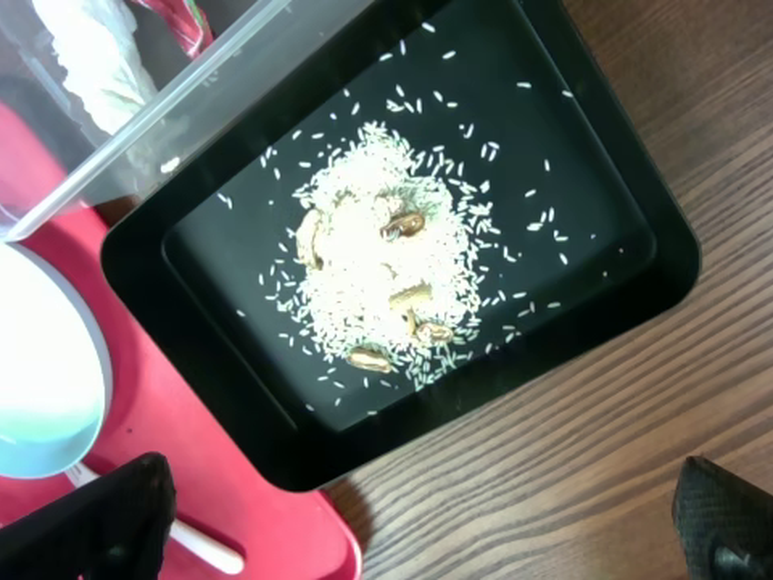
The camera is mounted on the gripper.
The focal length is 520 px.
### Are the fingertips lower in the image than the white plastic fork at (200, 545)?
No.

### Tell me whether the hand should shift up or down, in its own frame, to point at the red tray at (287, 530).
You'd move down.

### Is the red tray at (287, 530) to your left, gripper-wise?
Yes.

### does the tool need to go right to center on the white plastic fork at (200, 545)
No.

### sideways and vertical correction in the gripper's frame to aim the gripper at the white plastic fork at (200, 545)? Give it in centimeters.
Move 16.6 centimeters left and 25.9 centimeters down.

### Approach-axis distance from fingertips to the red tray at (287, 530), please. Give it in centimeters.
19.4 centimeters forward.

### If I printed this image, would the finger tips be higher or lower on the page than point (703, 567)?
The finger tips are higher in the image.

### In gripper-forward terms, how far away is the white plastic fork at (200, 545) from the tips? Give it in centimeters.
I'd say 19.6 centimeters.

